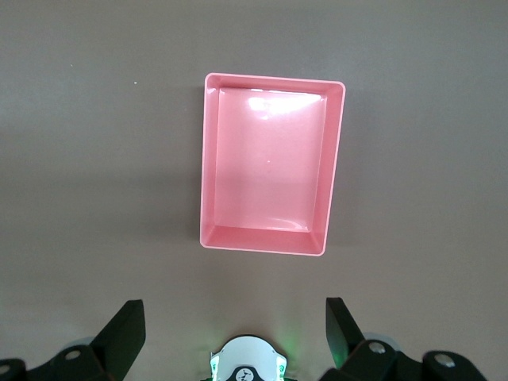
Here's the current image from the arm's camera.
How much is the width of the rectangular pink plastic bin?
9.9 inches
How far does the rectangular pink plastic bin lie from the point of view of this shot?
25.1 inches
